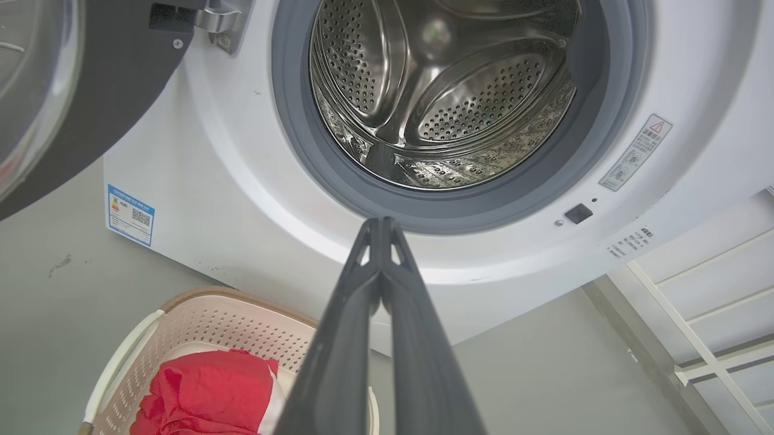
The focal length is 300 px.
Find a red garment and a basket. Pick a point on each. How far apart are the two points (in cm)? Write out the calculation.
Red garment: at (208, 397), depth ~ 34.8 cm
Basket: at (216, 318), depth ~ 42.7 cm
Offset across the image ~ 7.6 cm
Depth offset = 42.7 - 34.8 = 7.9 cm
Total distance = sqrt(offset across the image**2 + depth offset**2) = sqrt(7.6**2 + 7.9**2) = 11.0 cm
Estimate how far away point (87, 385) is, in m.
0.363
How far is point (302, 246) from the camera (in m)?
0.418
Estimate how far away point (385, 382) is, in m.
0.600
